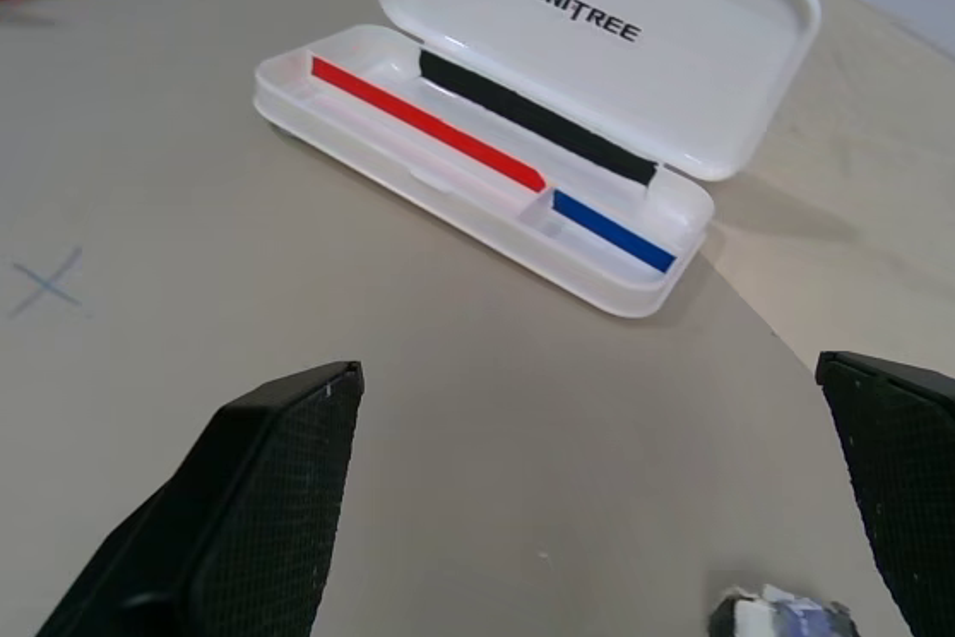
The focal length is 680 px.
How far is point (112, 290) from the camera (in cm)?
21.8
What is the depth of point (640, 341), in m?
0.263
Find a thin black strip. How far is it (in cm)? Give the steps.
Location: (462, 83)
Opposite edges: (419, 60), (652, 176)
Apparent span = sqrt((652 - 419)**2 + (176 - 60)**2) = 260 px
True span ~ 13.6 cm
Depth = focal length * true span / apparent span = 680 * 13.6 / 260 = 35.6 cm
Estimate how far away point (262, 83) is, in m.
0.290
